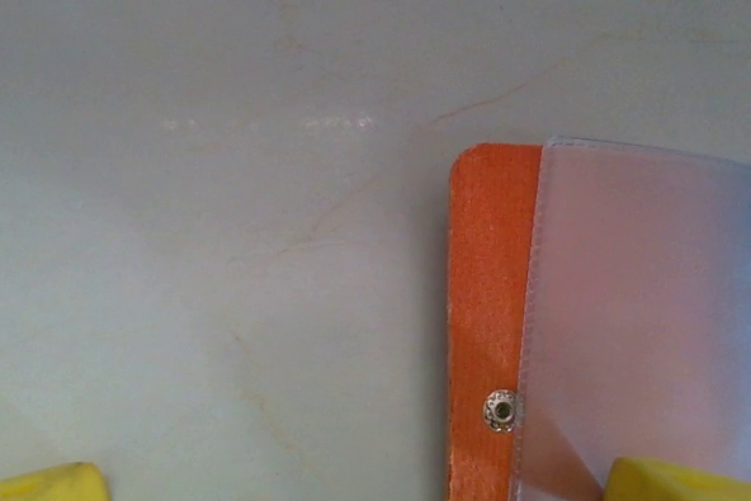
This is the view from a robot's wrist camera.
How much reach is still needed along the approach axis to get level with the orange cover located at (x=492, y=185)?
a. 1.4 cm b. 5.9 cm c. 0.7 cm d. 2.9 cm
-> d
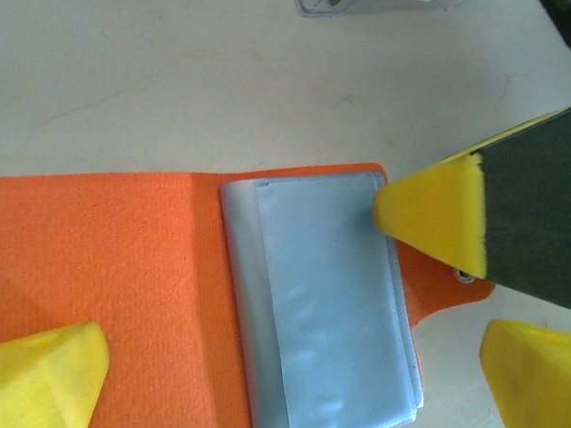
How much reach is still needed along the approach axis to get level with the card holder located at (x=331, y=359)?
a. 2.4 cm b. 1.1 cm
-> a
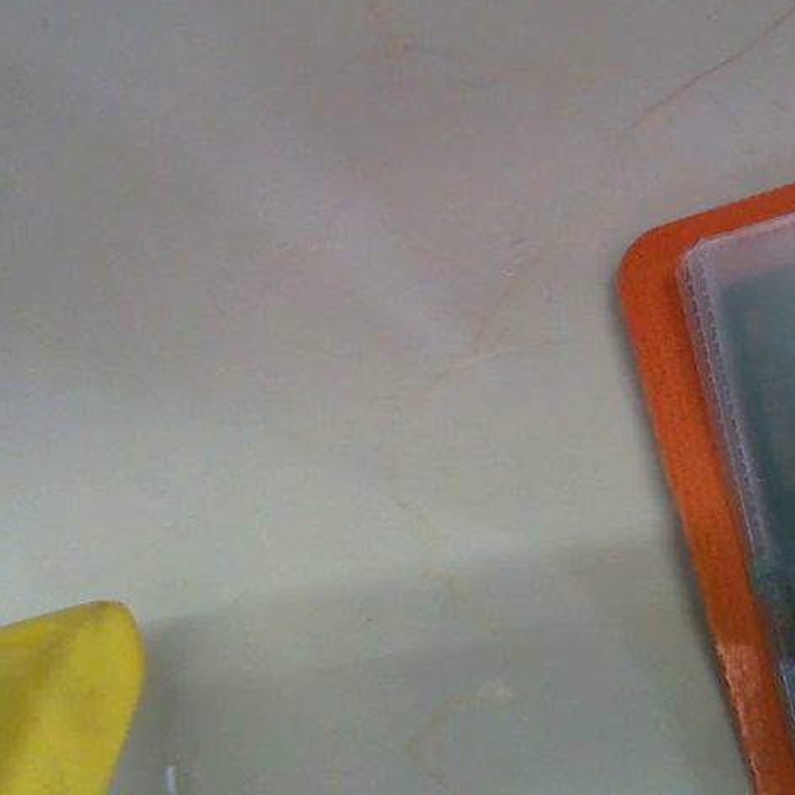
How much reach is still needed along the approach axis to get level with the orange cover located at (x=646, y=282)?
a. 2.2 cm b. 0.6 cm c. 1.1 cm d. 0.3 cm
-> a
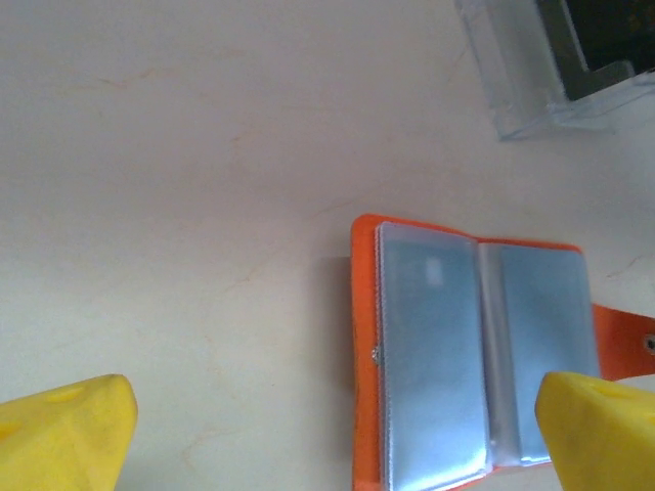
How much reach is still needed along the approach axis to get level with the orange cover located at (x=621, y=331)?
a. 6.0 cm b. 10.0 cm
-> b
